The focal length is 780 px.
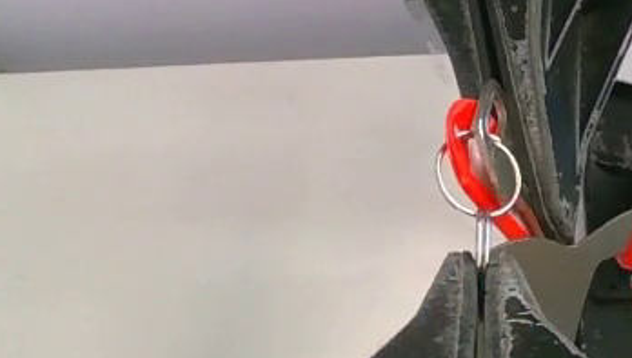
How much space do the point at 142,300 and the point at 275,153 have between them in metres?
0.19

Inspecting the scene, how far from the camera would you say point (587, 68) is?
0.19 metres

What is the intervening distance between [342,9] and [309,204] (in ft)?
0.93

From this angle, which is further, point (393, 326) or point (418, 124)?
point (418, 124)

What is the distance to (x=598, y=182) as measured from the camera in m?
0.58

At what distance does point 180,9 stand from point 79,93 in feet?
0.48

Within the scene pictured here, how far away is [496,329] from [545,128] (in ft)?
0.23

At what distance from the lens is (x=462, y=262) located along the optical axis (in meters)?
0.14

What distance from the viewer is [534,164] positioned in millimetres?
160

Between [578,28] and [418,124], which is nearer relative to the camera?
[578,28]

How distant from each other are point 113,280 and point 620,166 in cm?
43.7

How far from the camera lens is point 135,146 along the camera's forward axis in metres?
0.85

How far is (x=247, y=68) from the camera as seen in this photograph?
0.91m

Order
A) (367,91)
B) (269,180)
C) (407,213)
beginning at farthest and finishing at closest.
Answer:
(367,91), (269,180), (407,213)

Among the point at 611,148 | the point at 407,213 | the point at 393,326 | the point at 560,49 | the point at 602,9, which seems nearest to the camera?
the point at 560,49

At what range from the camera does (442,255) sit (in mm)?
650

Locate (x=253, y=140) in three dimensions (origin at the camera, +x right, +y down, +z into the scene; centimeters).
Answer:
(-5.8, -3.8, 81.3)

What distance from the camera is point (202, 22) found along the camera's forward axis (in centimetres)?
96.1

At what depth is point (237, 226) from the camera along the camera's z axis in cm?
73.0

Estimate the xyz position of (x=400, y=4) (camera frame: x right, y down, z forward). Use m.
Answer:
(0.097, -0.198, 0.887)

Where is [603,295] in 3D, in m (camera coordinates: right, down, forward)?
(0.222, 0.091, 0.577)

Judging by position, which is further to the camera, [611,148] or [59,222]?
[59,222]

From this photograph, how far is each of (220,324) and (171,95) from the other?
327 mm
